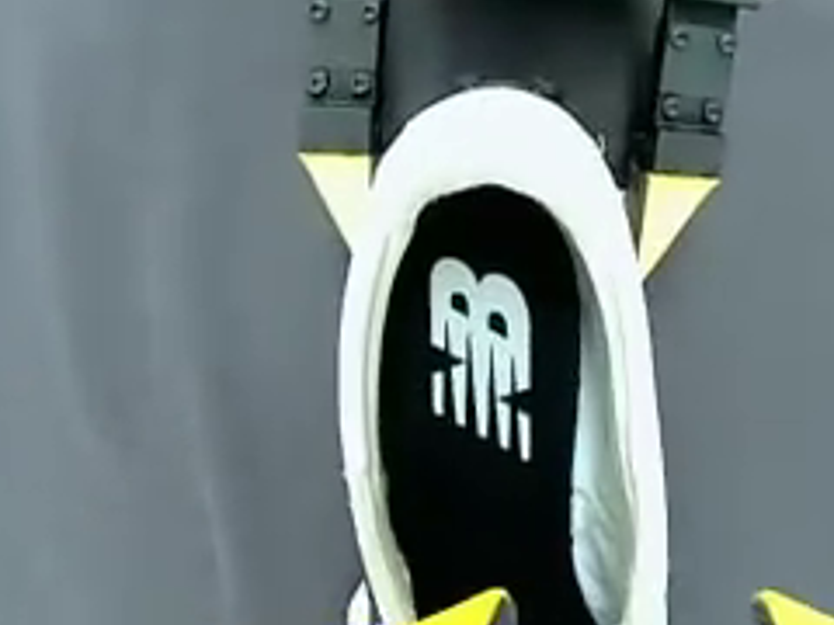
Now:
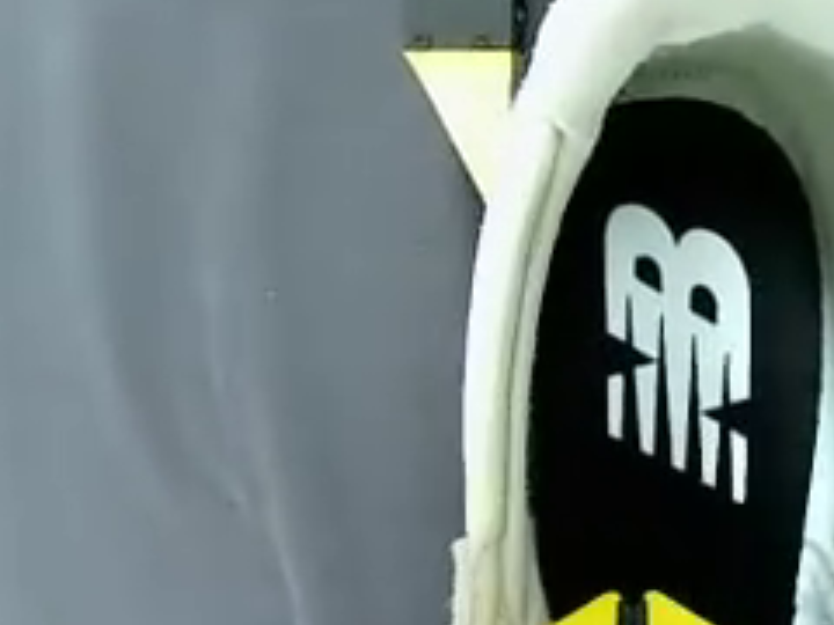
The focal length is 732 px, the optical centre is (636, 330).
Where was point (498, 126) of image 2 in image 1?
[360, 206]
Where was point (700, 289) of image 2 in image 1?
[495, 315]
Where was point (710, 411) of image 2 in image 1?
[503, 397]
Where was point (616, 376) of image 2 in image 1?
[438, 372]
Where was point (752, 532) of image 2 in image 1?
[538, 481]
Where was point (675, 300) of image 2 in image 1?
[478, 322]
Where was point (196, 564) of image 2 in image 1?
[139, 521]
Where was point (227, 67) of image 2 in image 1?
[163, 129]
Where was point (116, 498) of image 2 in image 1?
[74, 470]
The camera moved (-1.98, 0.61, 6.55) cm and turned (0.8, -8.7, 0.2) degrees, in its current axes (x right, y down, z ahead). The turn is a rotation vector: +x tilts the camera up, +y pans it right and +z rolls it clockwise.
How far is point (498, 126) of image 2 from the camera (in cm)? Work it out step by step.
Match in image 1: (360, 206)
Lens distortion: too large to triangulate
Depth by eye ≈ 12.8 cm
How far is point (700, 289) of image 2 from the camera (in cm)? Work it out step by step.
Match in image 1: (495, 315)
Lens distortion: small
Corrected for the turn = (495, 315) rotated by (-0.8, 8.7, -0.2) degrees = (608, 326)
Disparity in x = 608 - 700 = -92 px
Pixels from centre = 608 - 636 = -28 px
Depth = (focal length * move right - pixels from centre * move ahead) / disparity = (732 * (-1.98) - (-28) * 6.55) / (-92) = (-1449.36 - (-183.4)) / (-92) = -1265.96 / (-92) = 13.8 cm
